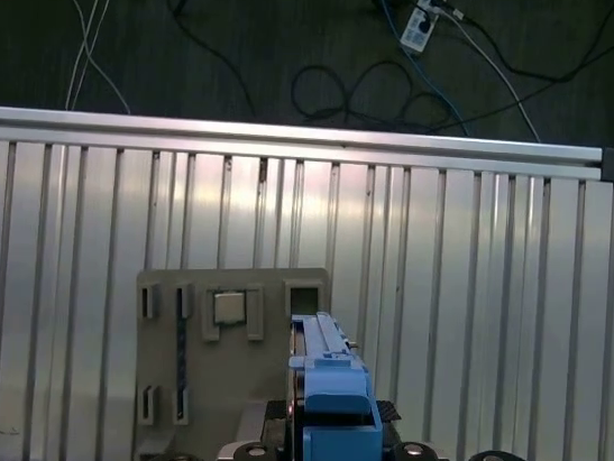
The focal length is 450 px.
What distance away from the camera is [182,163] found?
493 millimetres

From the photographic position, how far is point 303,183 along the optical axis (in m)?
0.497

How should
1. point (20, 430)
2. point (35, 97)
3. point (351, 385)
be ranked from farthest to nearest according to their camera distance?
point (35, 97) > point (20, 430) > point (351, 385)

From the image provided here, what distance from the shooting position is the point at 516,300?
497 millimetres

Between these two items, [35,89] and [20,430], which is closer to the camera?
[20,430]

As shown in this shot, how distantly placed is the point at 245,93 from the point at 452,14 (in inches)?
26.73

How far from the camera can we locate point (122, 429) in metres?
0.471

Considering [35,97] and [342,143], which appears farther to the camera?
[35,97]

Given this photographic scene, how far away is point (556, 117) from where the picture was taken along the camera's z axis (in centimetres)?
138.7

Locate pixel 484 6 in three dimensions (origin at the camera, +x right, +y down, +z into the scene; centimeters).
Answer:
(54.5, -68.9, 139.6)

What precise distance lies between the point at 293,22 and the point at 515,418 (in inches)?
49.28

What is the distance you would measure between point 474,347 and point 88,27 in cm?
143.4

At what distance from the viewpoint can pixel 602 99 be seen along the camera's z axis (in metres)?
1.397

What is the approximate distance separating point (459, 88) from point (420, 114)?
0.148 meters

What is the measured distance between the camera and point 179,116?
134.8 cm

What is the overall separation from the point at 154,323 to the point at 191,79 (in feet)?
3.482

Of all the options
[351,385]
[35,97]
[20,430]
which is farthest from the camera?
[35,97]

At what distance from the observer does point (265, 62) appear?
136.4cm

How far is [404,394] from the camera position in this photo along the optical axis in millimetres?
484

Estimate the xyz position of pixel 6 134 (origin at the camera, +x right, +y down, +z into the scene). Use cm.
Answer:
(-33.4, -10.7, 48.7)

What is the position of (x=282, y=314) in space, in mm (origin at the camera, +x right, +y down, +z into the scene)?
(-27, 91, 477)

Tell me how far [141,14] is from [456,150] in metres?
1.234
